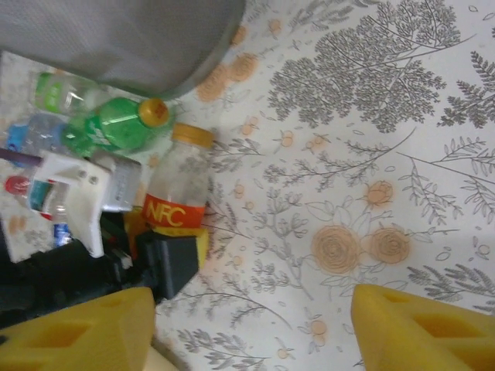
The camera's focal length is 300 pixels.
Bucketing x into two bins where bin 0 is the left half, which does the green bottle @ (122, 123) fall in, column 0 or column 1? column 0
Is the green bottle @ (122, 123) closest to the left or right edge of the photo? left
